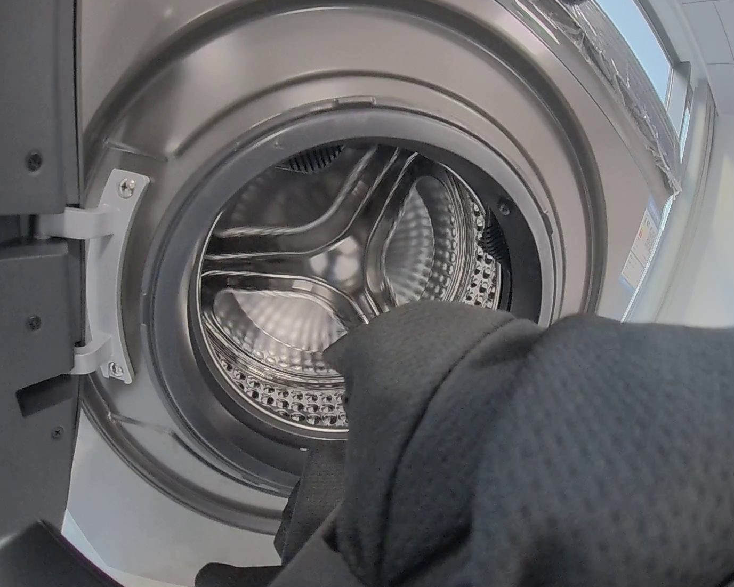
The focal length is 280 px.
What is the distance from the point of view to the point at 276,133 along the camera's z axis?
0.444 feet

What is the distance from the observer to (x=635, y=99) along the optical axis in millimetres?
156

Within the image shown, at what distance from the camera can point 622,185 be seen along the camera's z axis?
0.19 metres

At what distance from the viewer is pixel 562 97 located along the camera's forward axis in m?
0.15

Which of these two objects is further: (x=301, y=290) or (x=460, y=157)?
(x=301, y=290)

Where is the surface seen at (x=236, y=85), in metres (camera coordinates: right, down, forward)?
(-0.075, -0.111, 0.125)

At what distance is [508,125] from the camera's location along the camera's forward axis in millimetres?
163

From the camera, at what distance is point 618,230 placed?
8.32 inches

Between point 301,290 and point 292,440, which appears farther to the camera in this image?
point 301,290

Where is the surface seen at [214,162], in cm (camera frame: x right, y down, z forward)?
(-8.3, -6.9, 13.5)

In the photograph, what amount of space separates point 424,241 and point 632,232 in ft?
1.14

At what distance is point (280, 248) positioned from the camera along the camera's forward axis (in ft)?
1.44

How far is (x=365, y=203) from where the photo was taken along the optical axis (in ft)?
1.45

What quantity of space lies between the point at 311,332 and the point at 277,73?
1.377 ft

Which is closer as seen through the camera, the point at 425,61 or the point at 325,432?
the point at 425,61

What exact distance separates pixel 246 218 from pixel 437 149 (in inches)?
13.95

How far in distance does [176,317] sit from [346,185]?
0.34m
